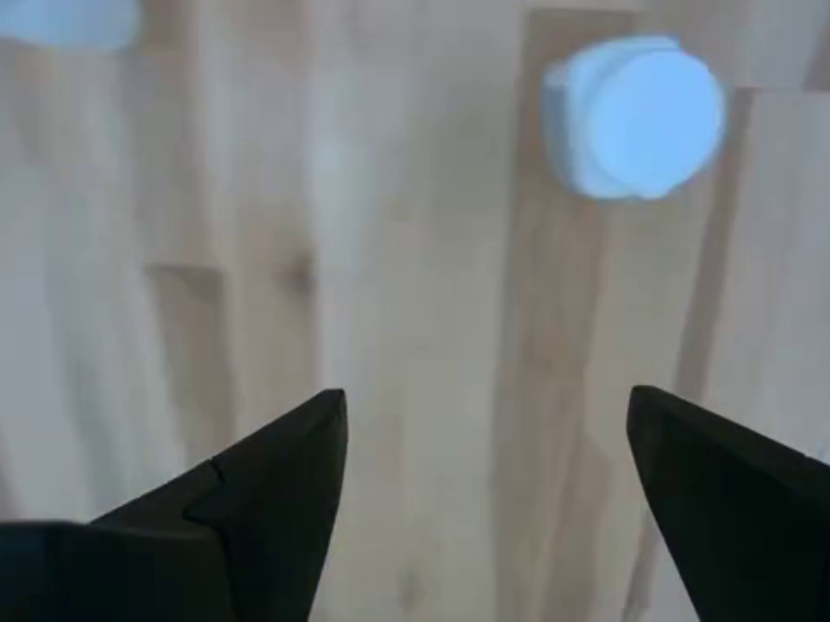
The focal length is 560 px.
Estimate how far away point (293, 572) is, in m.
0.078
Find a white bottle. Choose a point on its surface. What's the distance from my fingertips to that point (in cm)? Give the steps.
Where the fingertips would meet: pixel (488, 414), depth: about 11.0 cm
White bottle: pixel (632, 94), depth: about 15.9 cm
Ahead = object depth - fingertip depth = 15.9 - 11.0 = 4.9 cm
Right of the fingertips: about 4.6 cm
Down from the fingertips: about -8.3 cm
Total distance = sqrt(ahead^2 + right^2 + down^2) = sqrt(4.9^2 + 4.6^2 + (-8.3)^2) = 10.7 cm
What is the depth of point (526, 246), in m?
0.259
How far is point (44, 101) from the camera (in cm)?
24.1
